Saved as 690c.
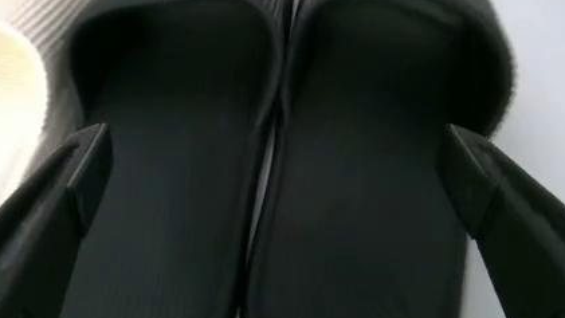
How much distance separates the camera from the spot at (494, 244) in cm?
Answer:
It's 10.3 cm away.
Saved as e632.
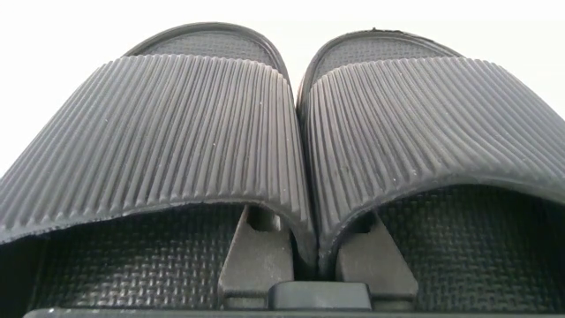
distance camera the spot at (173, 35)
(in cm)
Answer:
Roughly 15.1 cm.
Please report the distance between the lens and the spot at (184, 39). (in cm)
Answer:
I'd estimate 14.9 cm.
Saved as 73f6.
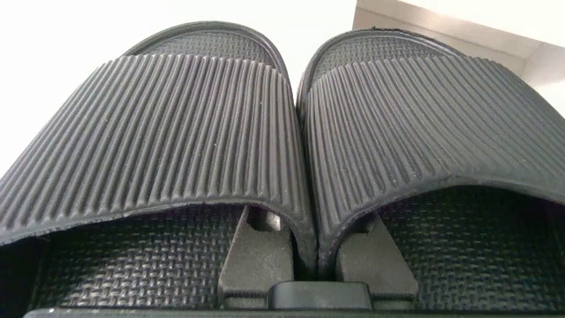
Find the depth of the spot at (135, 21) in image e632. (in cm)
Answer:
It's roughly 32.7 cm from the lens.
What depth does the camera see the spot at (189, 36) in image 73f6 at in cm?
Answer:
I'd say 14.6 cm.
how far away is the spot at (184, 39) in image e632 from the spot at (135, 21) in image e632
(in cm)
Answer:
roughly 23.2 cm
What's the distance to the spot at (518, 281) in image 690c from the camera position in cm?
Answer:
About 9.5 cm from the camera.
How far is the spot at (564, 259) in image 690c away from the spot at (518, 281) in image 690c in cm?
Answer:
Close to 1.4 cm.
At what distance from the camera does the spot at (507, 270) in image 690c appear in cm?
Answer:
Its depth is about 9.8 cm.
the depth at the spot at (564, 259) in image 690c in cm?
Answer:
It's 8.3 cm away.
